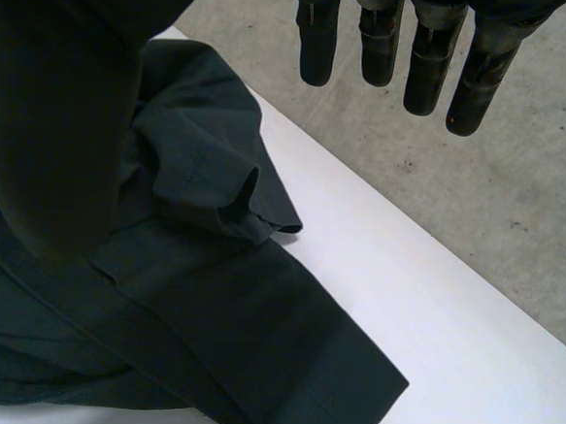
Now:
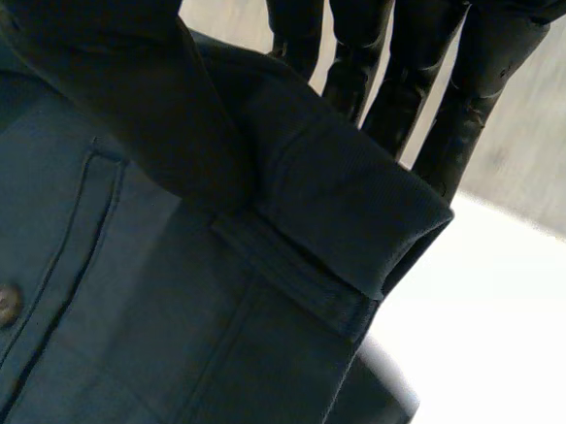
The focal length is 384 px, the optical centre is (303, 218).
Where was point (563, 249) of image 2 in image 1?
[437, 248]
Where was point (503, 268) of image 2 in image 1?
[388, 246]
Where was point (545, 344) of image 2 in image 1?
[399, 298]
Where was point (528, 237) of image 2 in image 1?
[415, 233]
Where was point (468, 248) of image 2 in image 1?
[366, 226]
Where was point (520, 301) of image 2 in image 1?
[393, 269]
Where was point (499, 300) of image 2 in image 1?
[377, 264]
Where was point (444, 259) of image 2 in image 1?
[346, 227]
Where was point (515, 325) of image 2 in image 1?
[383, 281]
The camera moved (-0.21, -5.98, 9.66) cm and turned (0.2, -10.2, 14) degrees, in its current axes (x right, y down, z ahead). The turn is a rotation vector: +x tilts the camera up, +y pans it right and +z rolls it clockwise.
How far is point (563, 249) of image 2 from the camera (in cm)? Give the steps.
Same point in image 1: (437, 248)
Lens distortion: small
With the camera's turn undone = (437, 248) rotated by (-0.2, 10.2, -14) degrees = (523, 207)
Disparity in y = 207 − 249 = -42 px
Pixels from centre = 207 − 218 = -11 px
Depth = (focal length × move down − pixels from centre × move ahead) / disparity = (384 × (-5.98) − (-11) × 9.66) / (-42) = (-2296.32 − (-106.26)) / (-42) = -2190.06 / (-42) = 52.1 cm
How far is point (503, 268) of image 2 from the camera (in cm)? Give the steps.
Same point in image 1: (388, 246)
Lens distortion: small
With the camera's turn undone = (388, 246) rotated by (-0.2, 10.2, -14) degrees = (468, 218)
Disparity in y = 218 − 268 = -50 px
Pixels from centre = 218 − 218 = 0 px
Depth = (focal length × move down − pixels from centre × move ahead) / disparity = (384 × (-5.98) − 0 × 9.66) / (-50) = (-2296.32 − 0) / (-50) = -2296.32 / (-50) = 45.9 cm
